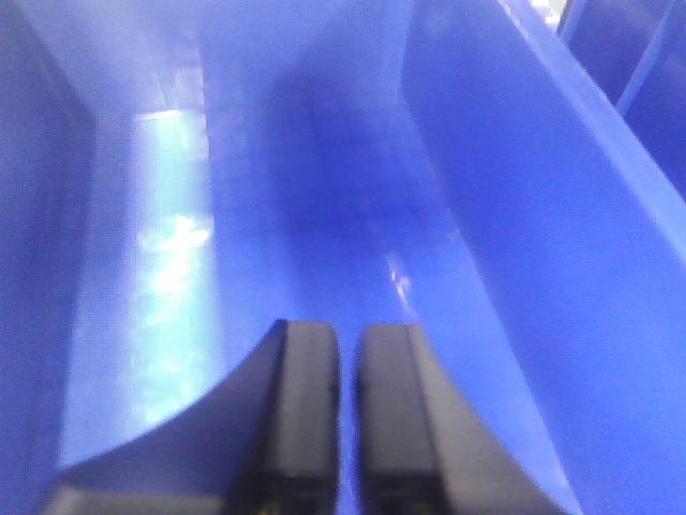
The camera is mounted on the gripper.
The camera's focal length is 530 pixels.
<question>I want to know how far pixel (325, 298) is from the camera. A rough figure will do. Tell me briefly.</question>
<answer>The camera is 378 mm from pixel (325, 298).</answer>
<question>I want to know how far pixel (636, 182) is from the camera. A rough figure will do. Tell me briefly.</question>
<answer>The camera is 224 mm from pixel (636, 182).</answer>
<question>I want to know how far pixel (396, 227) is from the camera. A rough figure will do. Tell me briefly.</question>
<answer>The camera is 414 mm from pixel (396, 227).</answer>
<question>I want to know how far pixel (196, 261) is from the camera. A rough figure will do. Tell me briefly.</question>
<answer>The camera is 396 mm from pixel (196, 261).</answer>
